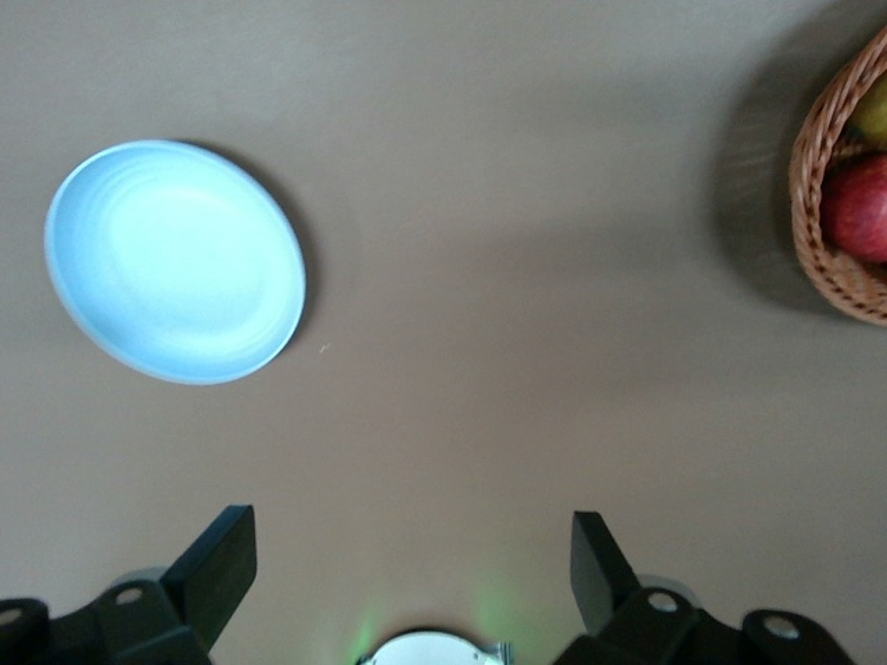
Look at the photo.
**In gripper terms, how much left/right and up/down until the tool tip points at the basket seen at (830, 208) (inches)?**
Shift 11.0 inches right and 5.3 inches up.

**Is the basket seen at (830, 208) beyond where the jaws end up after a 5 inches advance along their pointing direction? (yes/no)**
yes

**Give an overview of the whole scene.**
The camera looks down on a plain grey-beige surface with a round light blue plate on the left. A woven basket with a red fruit and a yellowish-green one is partly cut off at the right edge. Two black gripper fingers reach in from the bottom, with a rounded white object between them.

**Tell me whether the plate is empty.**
Yes, it's empty.

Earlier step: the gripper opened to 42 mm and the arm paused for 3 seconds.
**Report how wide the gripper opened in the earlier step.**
The gripper opened to 42 mm.

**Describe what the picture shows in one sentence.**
A light blue plate and part of a woven basket holding fruit sit on a plain greyish surface, with black gripper fingers at the bottom edge.

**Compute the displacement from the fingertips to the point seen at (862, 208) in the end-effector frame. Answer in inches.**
Approximately 11.4 inches right, 5.2 inches up and 8.2 inches forward.

